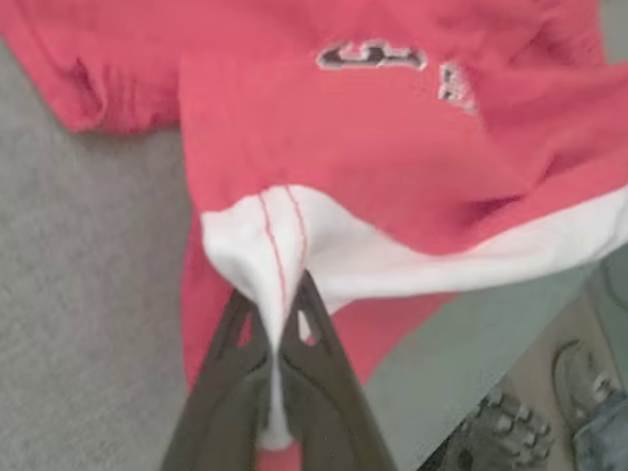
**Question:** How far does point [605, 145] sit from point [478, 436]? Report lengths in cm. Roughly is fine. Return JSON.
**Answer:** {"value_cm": 43}

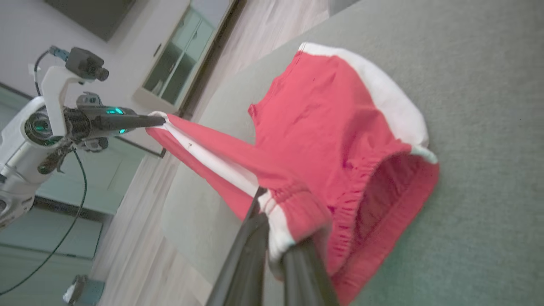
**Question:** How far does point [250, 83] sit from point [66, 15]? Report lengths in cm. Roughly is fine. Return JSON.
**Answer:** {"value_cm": 224}

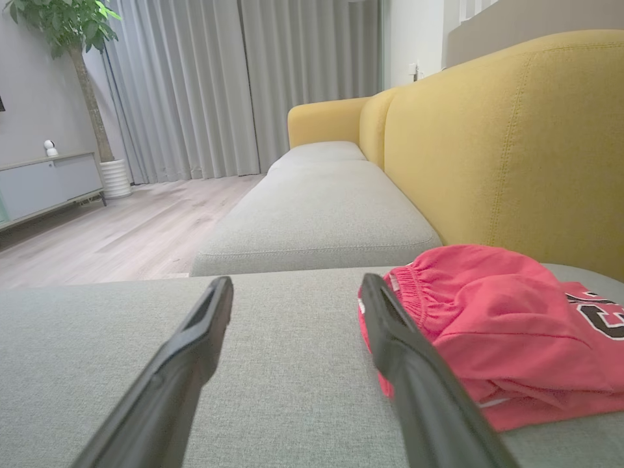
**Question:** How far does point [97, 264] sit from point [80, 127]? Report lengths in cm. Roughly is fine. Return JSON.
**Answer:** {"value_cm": 228}

